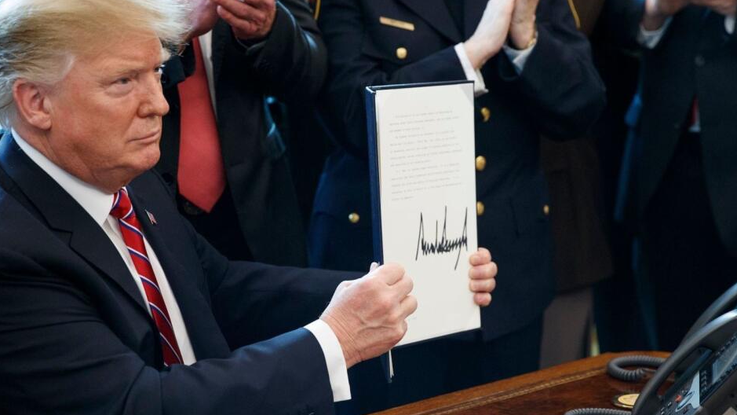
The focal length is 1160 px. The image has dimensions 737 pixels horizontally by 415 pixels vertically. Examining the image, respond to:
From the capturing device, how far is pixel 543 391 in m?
2.11

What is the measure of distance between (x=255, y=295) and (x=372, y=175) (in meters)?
0.50

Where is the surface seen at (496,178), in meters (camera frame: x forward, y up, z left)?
(2.71, 0.07, -0.30)

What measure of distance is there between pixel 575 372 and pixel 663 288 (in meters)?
1.28

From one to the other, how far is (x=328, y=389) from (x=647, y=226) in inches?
72.2

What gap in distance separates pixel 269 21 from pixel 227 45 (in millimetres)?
126

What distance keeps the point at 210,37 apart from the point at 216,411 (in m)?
1.11

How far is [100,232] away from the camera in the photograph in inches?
73.1

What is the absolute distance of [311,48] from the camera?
8.45ft

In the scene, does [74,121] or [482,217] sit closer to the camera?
[74,121]

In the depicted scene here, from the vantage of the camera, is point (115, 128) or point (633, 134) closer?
point (115, 128)

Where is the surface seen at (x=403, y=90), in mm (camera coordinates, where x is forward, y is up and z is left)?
(1899, 191, -58)

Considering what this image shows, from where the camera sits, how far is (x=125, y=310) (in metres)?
1.83

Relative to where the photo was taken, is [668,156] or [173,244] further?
[668,156]

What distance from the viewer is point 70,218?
1828 millimetres

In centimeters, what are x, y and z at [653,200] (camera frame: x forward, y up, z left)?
(337, 2, -82)

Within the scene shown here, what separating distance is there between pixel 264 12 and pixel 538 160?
0.79 metres

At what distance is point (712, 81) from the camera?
3156mm

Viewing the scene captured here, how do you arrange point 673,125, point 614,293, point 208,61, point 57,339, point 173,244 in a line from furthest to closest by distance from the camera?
point 614,293 > point 673,125 > point 208,61 > point 173,244 > point 57,339

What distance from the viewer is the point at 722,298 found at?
2.08 metres

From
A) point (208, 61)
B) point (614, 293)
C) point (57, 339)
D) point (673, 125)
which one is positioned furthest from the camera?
point (614, 293)

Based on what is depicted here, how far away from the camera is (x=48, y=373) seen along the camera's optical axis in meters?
1.64

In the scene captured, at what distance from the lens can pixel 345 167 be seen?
273 cm
